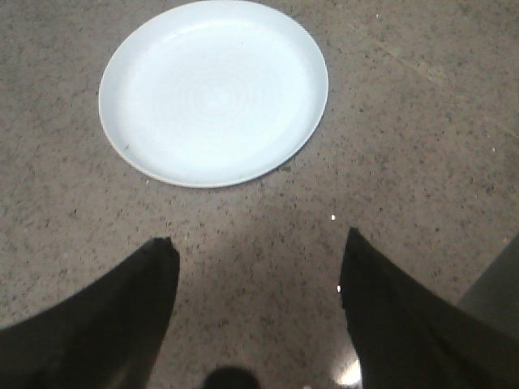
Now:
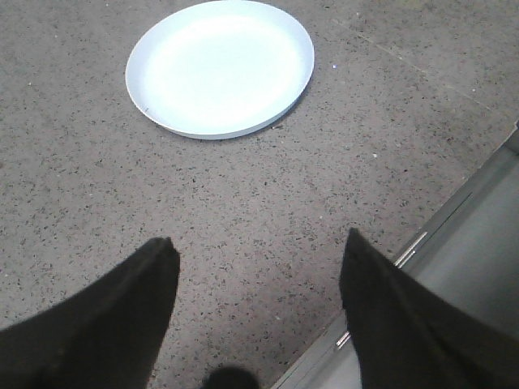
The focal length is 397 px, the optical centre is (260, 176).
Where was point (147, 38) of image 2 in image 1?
[125, 49]
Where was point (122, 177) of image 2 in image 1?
[100, 234]
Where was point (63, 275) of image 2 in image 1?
hidden
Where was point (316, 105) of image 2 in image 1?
[330, 141]
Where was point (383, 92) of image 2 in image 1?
[409, 124]
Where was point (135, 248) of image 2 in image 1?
hidden
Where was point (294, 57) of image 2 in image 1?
[303, 77]
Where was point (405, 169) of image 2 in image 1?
[438, 229]
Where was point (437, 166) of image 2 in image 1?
[475, 226]
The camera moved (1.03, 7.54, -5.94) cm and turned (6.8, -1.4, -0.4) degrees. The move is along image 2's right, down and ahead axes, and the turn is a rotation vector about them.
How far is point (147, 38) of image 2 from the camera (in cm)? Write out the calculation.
Match in image 1: (125, 49)
Lens distortion: small
With the camera's turn undone = (125, 49) rotated by (-6.8, 1.4, 0.4) degrees = (140, 99)
Disparity in y = 99 − 38 = 61 px
Pixels from centre = 99 − 176 = -77 px
Depth = (focal length × move down − pixels from centre × move ahead) ÷ disparity = (397 × 7.54 − (-77) × (-5.94)) ÷ 61 = (2993.38 − 457.38) ÷ 61 = 2536 ÷ 61 = 41.6 cm
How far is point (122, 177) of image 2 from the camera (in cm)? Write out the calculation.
Match in image 1: (100, 234)
Lens distortion: small
With the camera's turn undone = (100, 234) rotated by (-6.8, 1.4, 0.4) degrees = (107, 281)
Disparity in y = 281 − 177 = 104 px
Pixels from centre = 281 − 176 = 105 px
Depth = (focal length × move down − pixels from centre × move ahead) ÷ disparity = (397 × 7.54 − 105 × (-5.94)) ÷ 104 = (2993.38 − (-623.7)) ÷ 104 = 3617.08 ÷ 104 = 34.8 cm
